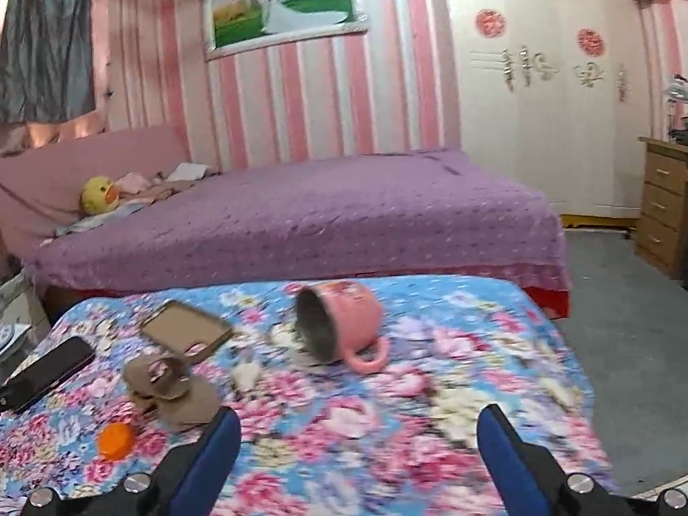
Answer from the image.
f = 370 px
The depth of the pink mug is 0.324 m.
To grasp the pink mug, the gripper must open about 0.087 m.
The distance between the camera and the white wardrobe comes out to 1.778 m.
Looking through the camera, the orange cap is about 0.262 m away.
